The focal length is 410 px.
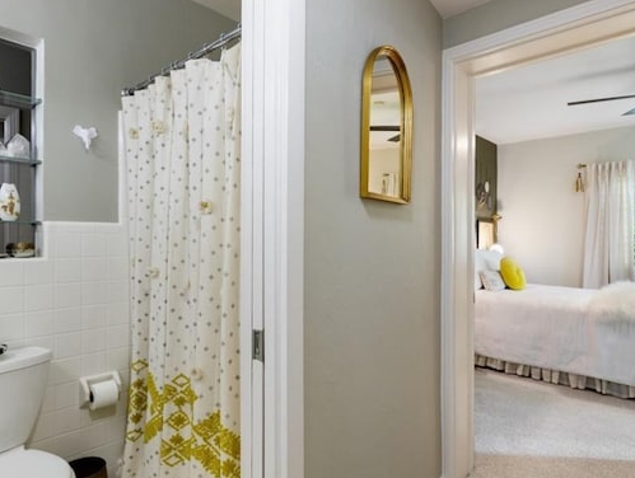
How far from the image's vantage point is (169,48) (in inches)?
84.7

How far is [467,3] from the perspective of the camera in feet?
6.46

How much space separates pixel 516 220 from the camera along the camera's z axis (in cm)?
618

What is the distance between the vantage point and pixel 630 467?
2366 millimetres

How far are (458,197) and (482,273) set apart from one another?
8.31ft

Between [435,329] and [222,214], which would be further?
[435,329]

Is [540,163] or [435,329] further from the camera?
[540,163]

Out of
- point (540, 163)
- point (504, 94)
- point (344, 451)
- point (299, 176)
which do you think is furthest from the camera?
point (540, 163)

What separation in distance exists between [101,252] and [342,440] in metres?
1.38

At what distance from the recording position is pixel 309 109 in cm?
115

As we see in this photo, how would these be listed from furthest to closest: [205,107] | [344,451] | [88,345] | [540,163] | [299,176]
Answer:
1. [540,163]
2. [88,345]
3. [205,107]
4. [344,451]
5. [299,176]

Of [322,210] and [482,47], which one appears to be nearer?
[322,210]

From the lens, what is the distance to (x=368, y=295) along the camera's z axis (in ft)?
4.72

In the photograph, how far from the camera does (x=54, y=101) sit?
5.68 ft

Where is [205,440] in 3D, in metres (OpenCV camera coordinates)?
(-0.42, 0.76, 1.52)

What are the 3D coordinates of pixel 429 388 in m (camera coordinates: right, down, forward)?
(0.51, 0.69, 1.93)

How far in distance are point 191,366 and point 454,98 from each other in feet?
5.67

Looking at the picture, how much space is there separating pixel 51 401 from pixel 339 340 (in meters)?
1.35

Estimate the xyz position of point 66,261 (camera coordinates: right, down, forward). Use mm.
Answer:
(-1130, 100, 1771)

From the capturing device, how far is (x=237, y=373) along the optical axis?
4.68 feet

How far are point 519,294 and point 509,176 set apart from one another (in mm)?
2736

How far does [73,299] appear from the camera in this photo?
1.79 meters

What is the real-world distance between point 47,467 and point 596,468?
2691mm
